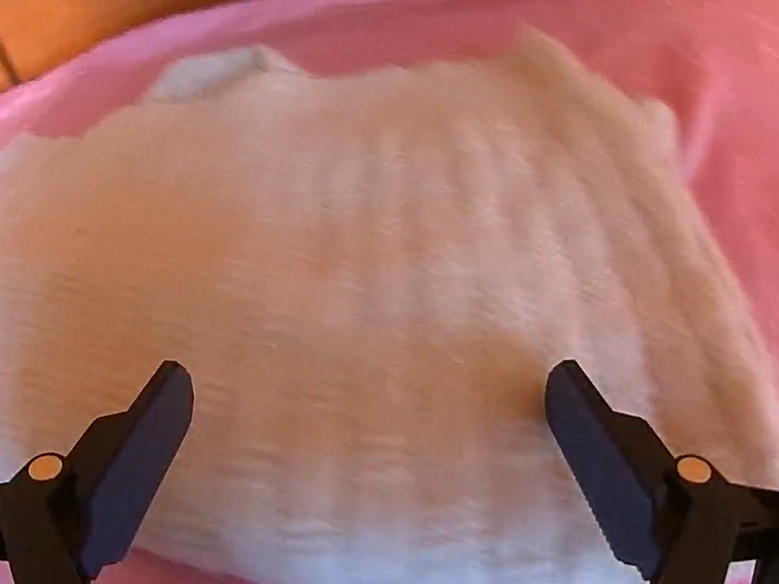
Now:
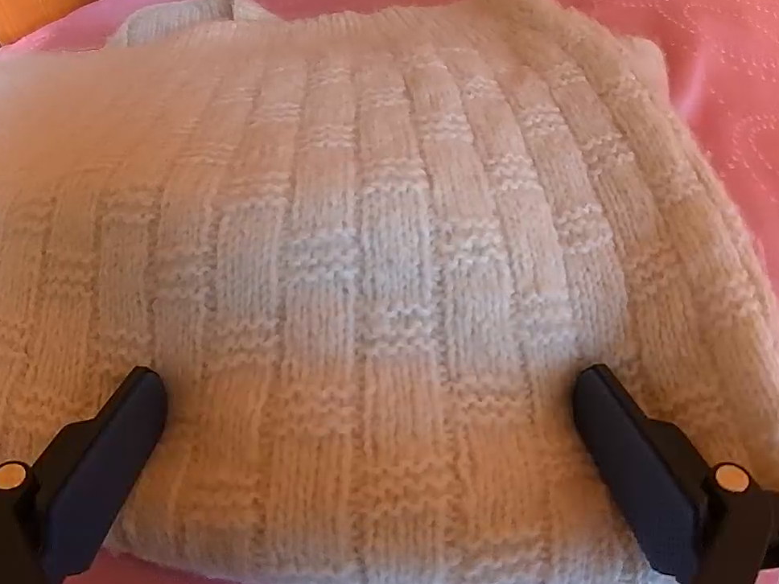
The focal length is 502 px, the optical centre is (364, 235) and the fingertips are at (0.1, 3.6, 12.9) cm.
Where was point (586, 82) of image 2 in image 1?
[609, 159]
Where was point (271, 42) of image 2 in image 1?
[311, 104]
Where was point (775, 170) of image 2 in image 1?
[778, 219]
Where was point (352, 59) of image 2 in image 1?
[390, 125]
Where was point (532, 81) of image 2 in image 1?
[561, 158]
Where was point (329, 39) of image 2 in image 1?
[366, 102]
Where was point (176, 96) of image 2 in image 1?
[227, 161]
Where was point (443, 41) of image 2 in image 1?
[480, 115]
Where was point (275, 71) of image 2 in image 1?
[319, 137]
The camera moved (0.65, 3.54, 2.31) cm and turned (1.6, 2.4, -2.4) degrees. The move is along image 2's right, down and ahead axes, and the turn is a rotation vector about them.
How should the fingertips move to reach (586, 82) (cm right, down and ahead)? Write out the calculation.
Same point in image 1: (609, 159)
Lens distortion: too large to triangulate
Estimated depth ≈ 14.5 cm
Right of the camera ≈ 7.2 cm
Down from the camera ≈ -4.9 cm
Offset = (right, down, depth) - fingertips = (7.2, -4.9, 14.5) - (0.1, 3.6, 12.9) = (7.1, -8.5, 1.6) cm
Between the fingers? no
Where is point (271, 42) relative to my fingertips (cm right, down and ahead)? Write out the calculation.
Same point in image 1: (311, 104)
Lens distortion: too large to triangulate
Estimated depth ≈ 19.1 cm
Right of the camera ≈ -3.8 cm
Down from the camera ≈ -7.8 cm
Offset = (right, down, depth) - fingertips = (-3.8, -7.8, 19.1) - (0.1, 3.6, 12.9) = (-3.9, -11.4, 6.2) cm
Between the fingers? no
